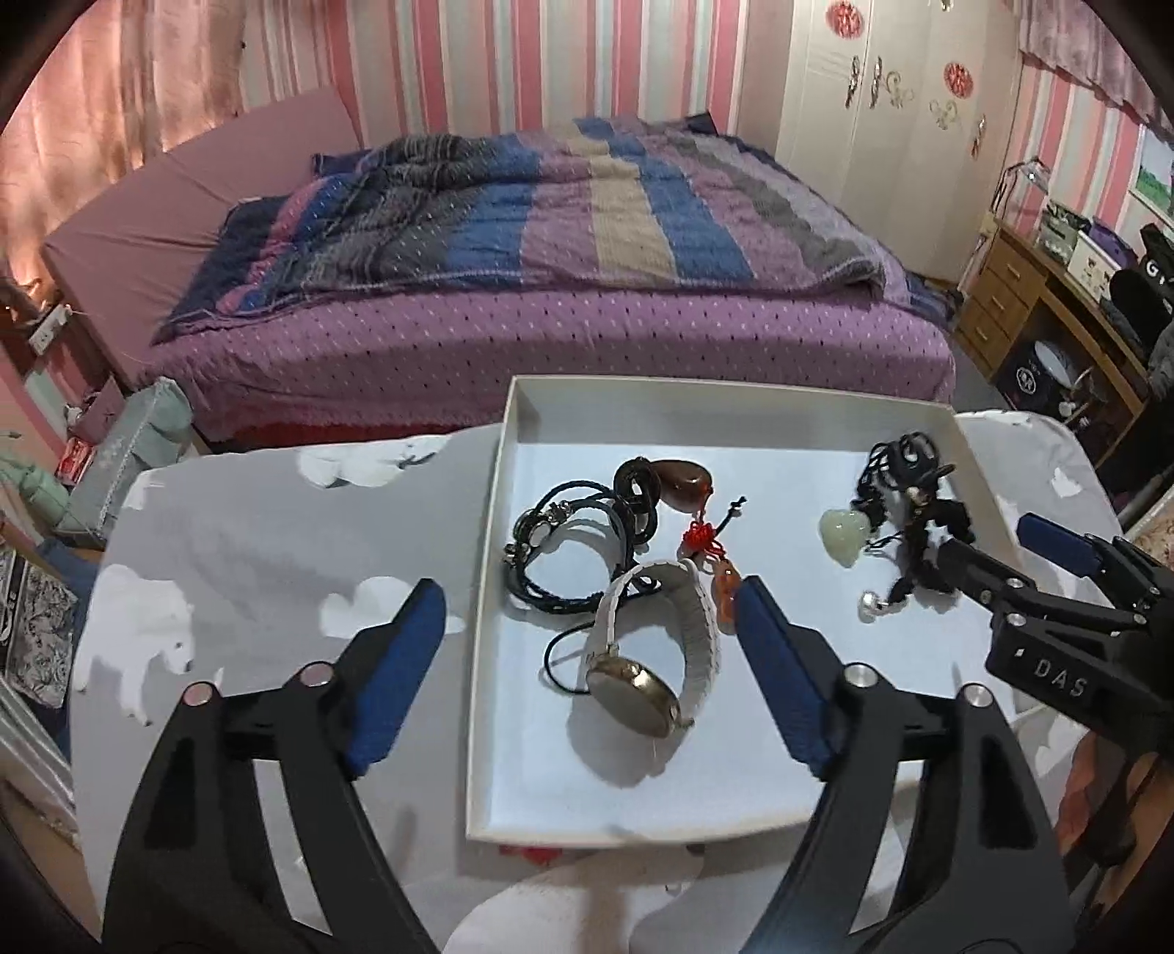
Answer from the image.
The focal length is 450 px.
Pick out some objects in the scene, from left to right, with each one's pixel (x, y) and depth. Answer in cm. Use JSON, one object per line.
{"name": "pink bed", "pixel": [406, 362], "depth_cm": 84.3}
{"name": "black cord bracelet", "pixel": [534, 527], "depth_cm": 22.1}
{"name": "white box", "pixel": [545, 766], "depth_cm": 16.7}
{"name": "striped blanket", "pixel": [627, 203], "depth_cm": 105.2}
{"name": "white wristwatch", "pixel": [640, 701], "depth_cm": 15.5}
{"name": "brown bead pendant", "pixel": [686, 486], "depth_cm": 24.7}
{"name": "orange stone pendant", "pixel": [727, 580], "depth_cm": 21.6}
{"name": "black cord necklace", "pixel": [910, 466], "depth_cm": 23.4}

